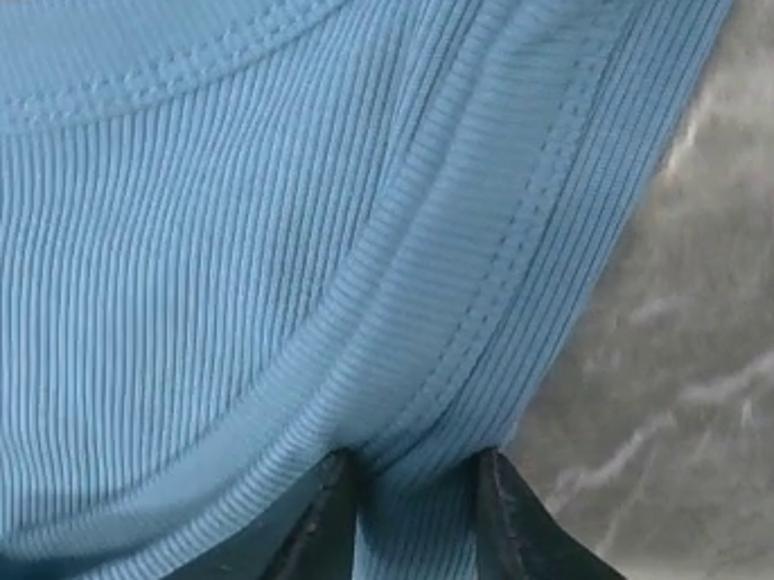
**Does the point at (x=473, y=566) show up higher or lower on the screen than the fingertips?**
lower

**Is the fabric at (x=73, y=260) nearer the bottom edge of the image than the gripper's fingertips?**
no

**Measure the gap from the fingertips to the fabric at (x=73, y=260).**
66 mm

